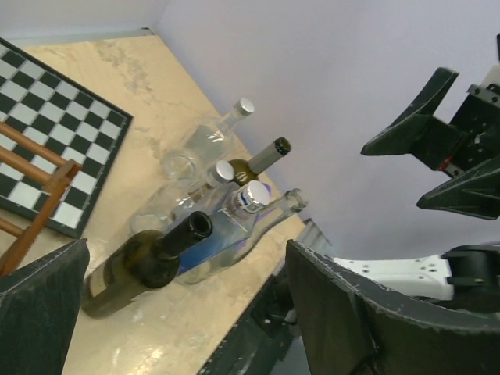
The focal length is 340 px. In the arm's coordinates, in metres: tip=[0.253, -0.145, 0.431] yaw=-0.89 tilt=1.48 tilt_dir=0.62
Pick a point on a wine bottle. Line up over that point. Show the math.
Wine bottle: at (137, 269)
Going straight down, the gripper lands at: (24, 367)
Offset right in the picture ≈ 0.068 m
Offset up in the picture ≈ 0.084 m
Picture right, in the arm's axes = (cos(yaw), sin(yaw)) = (cos(-0.89), sin(-0.89)) = (0.629, -0.777)
Picture up, in the arm's axes = (-sin(yaw), cos(yaw)) = (0.777, 0.629)
Move = offset right × picture right + offset up × picture up = 0.068 × (0.629, -0.777) + 0.084 × (0.777, 0.629) = (0.108, 0.000) m
New position = tip + move = (0.253, -0.145) + (0.108, 0.000) = (0.361, -0.145) m
Distance to move = √(0.108² + 0.000²) = 0.108 m
Lined up already (within 0.02 m)? 0.108 ≥ 0.02, so no
